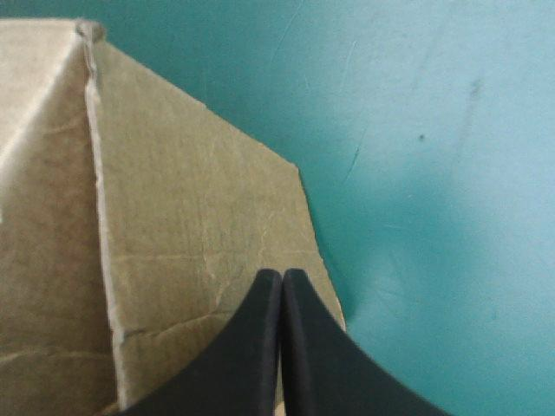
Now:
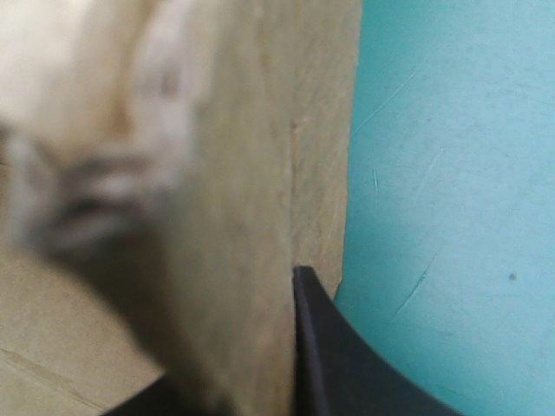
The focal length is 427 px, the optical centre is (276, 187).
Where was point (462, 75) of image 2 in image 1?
out of view
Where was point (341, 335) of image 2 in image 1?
on the gripper
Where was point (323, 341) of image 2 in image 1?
on the gripper
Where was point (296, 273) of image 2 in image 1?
on the gripper
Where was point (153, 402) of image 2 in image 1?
on the gripper
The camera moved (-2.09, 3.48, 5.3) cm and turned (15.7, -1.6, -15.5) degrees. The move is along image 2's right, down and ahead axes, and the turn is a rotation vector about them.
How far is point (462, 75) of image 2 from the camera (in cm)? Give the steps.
Same point in image 1: out of view, so can't triangulate
Depth ≈ 21.8 cm
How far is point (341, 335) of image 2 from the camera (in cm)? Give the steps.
Same point in image 1: it moves with the camera, so can't triangulate
Depth ≈ 8.4 cm
